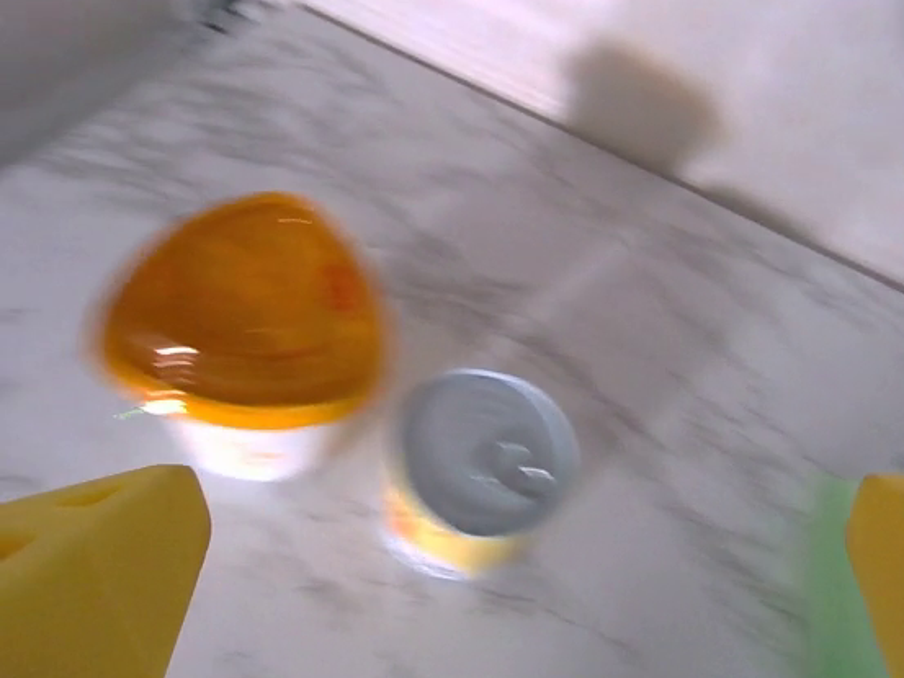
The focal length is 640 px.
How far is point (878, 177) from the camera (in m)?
0.462
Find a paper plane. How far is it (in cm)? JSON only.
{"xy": [831, 603], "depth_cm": 32.9}
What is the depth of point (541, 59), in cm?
49.3
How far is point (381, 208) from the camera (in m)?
0.415
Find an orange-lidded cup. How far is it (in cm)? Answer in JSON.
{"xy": [246, 317], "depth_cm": 22.5}
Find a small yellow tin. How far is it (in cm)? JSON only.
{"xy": [483, 464], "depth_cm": 26.0}
